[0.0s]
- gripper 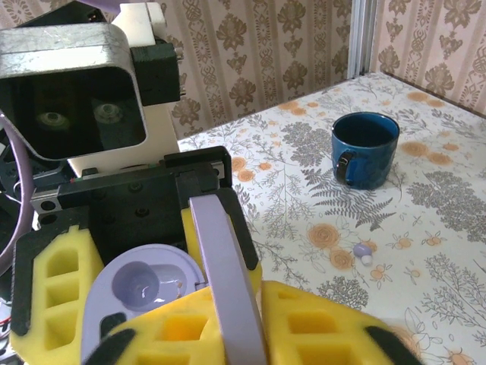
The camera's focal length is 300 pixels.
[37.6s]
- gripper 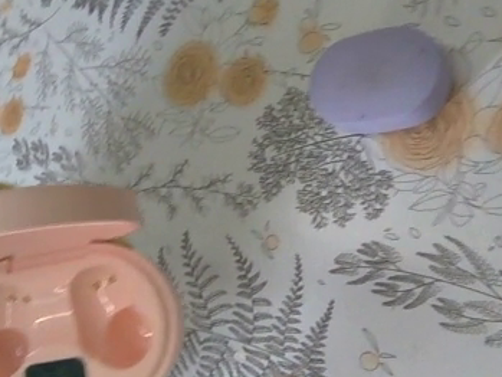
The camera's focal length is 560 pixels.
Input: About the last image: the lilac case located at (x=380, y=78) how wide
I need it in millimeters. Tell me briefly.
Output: It measures about 43 mm.
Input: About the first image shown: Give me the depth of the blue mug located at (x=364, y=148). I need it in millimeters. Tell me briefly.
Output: That's 383 mm.
